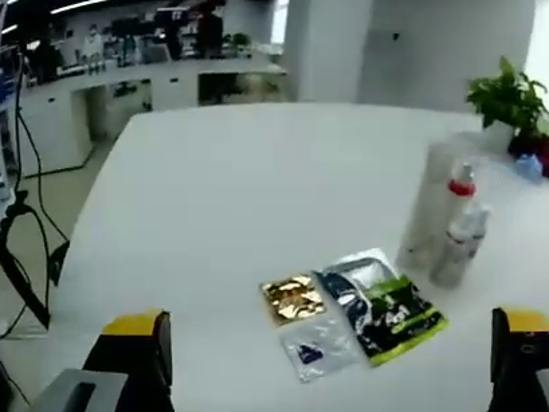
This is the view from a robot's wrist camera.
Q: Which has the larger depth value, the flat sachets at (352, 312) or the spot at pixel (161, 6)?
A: That's the spot at pixel (161, 6).
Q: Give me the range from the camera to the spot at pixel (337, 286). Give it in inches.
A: About 13.3 inches from the camera.
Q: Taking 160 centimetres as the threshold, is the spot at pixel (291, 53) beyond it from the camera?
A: yes
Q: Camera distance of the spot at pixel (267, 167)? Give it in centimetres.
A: Estimated at 62.1 centimetres.
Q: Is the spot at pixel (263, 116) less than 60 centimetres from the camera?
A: no
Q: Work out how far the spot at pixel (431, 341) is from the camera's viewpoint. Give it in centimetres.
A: Close to 26.2 centimetres.
